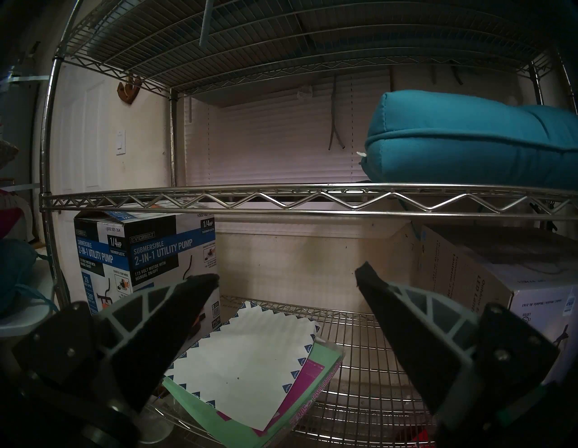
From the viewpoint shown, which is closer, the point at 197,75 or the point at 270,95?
the point at 197,75

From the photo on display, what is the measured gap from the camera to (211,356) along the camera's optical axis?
1.368ft

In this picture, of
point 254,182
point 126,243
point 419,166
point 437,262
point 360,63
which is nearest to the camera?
point 419,166

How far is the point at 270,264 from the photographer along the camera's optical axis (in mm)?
802

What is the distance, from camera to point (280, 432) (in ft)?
0.915

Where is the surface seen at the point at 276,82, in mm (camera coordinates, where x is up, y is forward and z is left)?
(449, 691, 33)

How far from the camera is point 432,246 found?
0.475m

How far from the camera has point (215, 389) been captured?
0.343 metres

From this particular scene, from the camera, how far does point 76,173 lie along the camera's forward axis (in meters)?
1.157

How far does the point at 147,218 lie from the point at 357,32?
59.3 cm

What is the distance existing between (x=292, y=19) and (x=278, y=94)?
37.3cm

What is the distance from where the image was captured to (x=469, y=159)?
6.16 inches

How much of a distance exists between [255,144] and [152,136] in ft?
1.517

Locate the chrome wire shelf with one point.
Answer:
[280, 201]

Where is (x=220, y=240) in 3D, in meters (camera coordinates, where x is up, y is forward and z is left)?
(-0.083, 0.862, 0.260)

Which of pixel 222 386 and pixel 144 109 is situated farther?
pixel 144 109

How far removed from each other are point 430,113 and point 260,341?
501mm

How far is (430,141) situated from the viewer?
16.4cm
